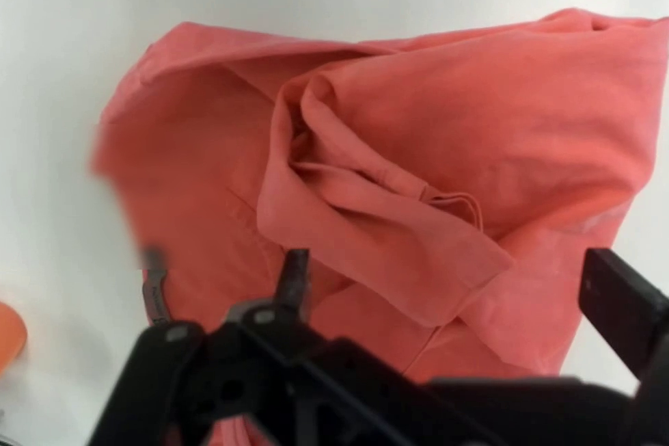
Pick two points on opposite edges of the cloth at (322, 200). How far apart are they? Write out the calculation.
True size: about 28.1 cm
Endpoints: (123, 208), (638, 189)
Size in pixels = sqrt((638 - 123)^2 + (208 - 189)^2) = 515 px
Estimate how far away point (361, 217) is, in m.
0.223
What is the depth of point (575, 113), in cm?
22.2
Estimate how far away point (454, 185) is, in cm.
24.6
